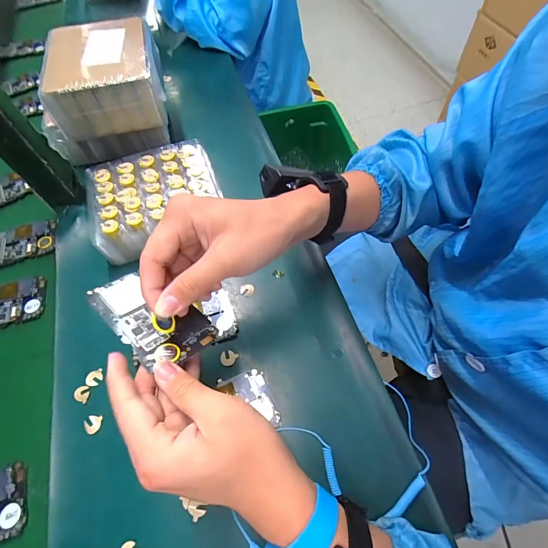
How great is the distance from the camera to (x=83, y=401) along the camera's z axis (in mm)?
353

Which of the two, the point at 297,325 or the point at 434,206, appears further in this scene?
the point at 297,325

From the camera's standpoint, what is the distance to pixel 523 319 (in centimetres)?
24.5

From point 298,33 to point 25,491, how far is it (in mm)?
1068

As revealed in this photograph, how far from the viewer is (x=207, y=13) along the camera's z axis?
0.670 metres

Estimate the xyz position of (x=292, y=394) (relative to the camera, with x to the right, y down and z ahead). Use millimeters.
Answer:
(21, 134, 351)

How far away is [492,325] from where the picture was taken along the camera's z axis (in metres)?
0.280

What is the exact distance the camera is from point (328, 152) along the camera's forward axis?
0.928 m

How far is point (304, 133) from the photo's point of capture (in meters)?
0.878

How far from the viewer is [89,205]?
44.3cm

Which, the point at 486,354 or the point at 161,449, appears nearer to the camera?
the point at 161,449

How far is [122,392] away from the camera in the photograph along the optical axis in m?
0.220

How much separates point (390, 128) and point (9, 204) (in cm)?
174.9

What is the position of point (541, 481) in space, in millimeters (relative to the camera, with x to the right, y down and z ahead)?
(222, 172, 263)

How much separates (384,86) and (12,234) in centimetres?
177.3

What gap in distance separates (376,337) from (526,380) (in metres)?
0.321

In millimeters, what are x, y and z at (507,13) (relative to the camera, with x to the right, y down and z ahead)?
(703, -783, 952)

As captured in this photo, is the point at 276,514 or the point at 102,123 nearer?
the point at 276,514

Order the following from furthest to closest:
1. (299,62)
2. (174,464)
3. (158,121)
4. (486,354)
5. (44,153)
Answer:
(299,62) → (158,121) → (44,153) → (486,354) → (174,464)

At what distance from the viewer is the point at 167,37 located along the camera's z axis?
75.0cm

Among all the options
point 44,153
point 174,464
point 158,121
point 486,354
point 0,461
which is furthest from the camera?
point 158,121

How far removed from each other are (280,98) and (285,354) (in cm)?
82.6

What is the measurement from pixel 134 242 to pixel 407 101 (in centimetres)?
185.8
